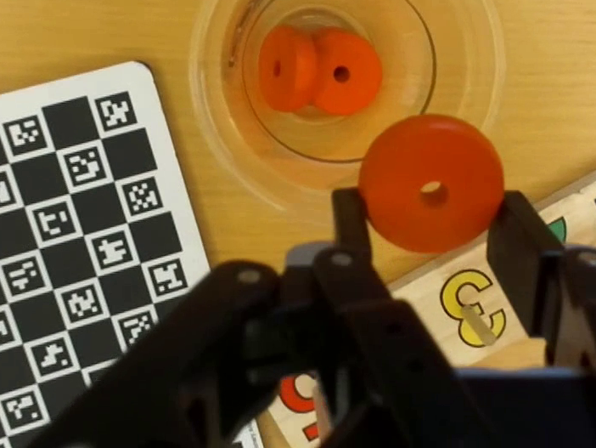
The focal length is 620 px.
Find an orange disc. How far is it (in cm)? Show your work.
Position in the image: (433, 166)
Endpoints: (410, 117), (453, 247)
Size in the image = sqrt((453 - 410)**2 + (247 - 117)**2) = 137 px
Real size ~ 3.7 cm
Depth = focal length * real size / size in the image = 620 * 3.7 / 137 = 16.7 cm
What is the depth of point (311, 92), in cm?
27.4
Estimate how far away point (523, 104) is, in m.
0.30
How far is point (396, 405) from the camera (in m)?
0.08
